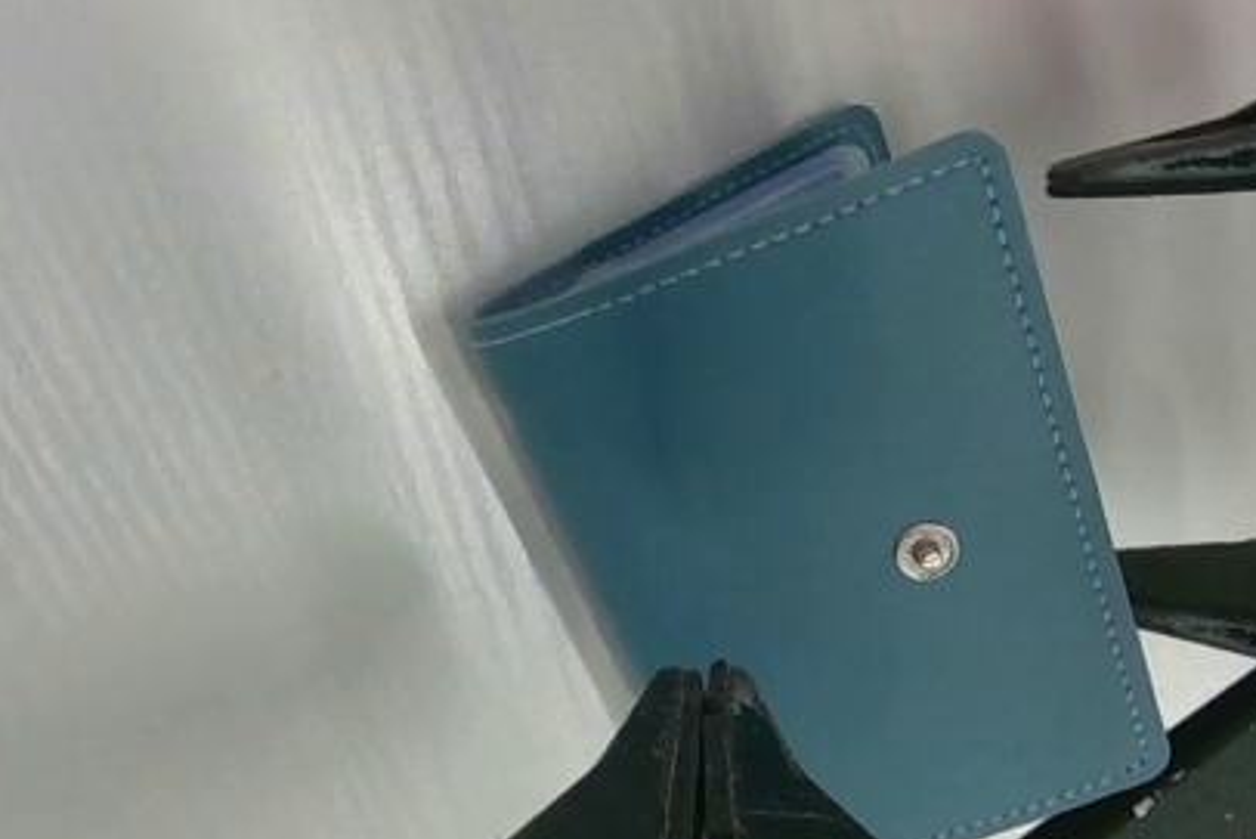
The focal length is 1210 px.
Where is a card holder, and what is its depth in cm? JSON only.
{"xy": [787, 400], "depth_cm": 16.5}
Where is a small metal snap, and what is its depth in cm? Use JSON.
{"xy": [932, 549], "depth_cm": 17.5}
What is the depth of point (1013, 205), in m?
0.16
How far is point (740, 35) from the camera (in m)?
0.19
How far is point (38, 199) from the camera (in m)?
0.14
